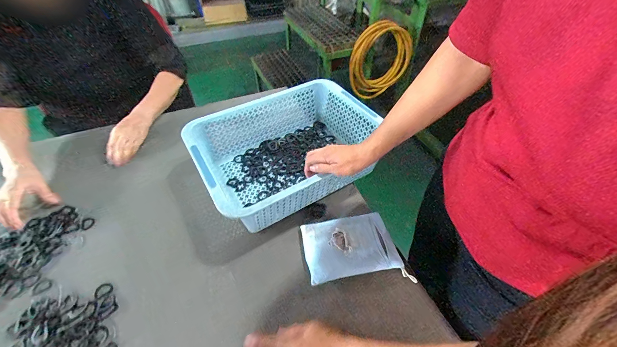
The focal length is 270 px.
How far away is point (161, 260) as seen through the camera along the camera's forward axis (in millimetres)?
513

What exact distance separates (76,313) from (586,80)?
2.509 feet

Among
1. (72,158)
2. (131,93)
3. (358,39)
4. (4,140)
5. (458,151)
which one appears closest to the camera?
(458,151)

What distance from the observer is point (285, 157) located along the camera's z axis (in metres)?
0.685

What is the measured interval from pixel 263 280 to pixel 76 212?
43.0 centimetres

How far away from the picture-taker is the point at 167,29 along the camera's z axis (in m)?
2.389

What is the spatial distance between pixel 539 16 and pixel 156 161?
2.559 ft

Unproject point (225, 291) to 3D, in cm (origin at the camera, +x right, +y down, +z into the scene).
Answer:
(-14.6, 20.8, 48.0)

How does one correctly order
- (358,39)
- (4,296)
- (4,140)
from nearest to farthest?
(4,296) → (4,140) → (358,39)

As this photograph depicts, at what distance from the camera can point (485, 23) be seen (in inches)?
12.68

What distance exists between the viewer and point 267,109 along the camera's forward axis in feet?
2.236

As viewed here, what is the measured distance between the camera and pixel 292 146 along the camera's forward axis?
713mm

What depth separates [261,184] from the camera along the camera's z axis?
2.064ft

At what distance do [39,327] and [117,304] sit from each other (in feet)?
0.359

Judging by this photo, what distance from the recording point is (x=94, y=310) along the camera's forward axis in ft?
1.463

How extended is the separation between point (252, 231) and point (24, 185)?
0.493 metres

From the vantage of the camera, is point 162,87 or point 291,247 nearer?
point 291,247

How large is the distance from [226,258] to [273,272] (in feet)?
0.306

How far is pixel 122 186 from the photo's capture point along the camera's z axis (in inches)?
24.94

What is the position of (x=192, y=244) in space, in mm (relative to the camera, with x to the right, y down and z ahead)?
(-227, 140, 533)

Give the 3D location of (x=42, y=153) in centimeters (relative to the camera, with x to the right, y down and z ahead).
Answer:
(-70.8, -5.2, 72.1)

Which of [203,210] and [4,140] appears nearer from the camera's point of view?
[203,210]

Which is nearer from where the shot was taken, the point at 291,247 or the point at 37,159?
the point at 291,247
